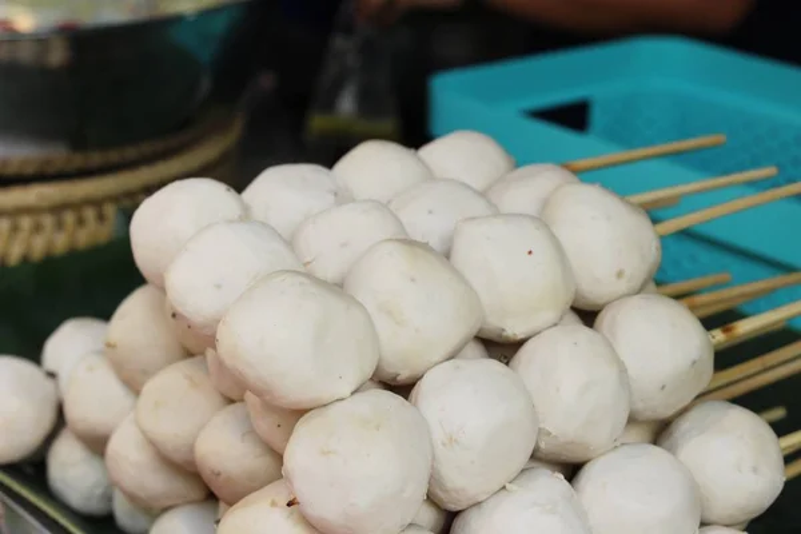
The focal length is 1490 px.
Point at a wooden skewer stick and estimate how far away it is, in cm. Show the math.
Pixel: (645, 154)
Opposite edges: (562, 166), (725, 138)
Apparent span = √((725 − 562)² + (166 − 138)²) = 165 px
Physical span ≈ 5.2 cm
Distance = focal length × physical span ÷ apparent span = 1490 × 5.2 ÷ 165 = 47.0 cm
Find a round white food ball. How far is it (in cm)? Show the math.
Pixel: (298, 341)
Opposite edges: (220, 326), (377, 357)
Apparent span = √((377 − 220)² + (357 − 326)²) = 160 px
Physical span ≈ 3.7 cm
Distance = focal length × physical span ÷ apparent span = 1490 × 3.7 ÷ 160 = 34.5 cm
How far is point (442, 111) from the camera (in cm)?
60.5
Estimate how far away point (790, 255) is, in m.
0.50
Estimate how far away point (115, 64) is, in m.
0.61
